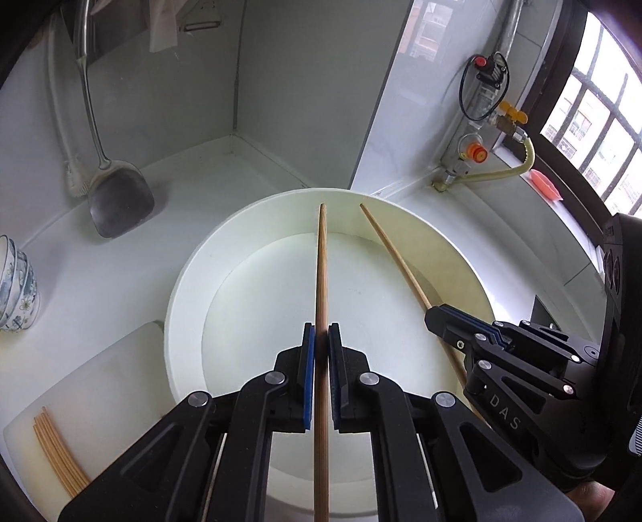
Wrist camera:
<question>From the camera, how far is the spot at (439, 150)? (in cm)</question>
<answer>40.0 centimeters</answer>
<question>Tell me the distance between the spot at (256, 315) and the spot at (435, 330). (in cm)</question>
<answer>15.1 centimeters</answer>
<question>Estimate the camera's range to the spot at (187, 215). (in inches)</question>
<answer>11.7 inches</answer>
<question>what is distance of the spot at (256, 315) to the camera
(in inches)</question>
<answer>8.5 inches</answer>
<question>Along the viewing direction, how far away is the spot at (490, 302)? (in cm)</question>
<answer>20.4 centimeters</answer>
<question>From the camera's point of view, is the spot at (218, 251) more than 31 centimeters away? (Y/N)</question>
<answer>N</answer>
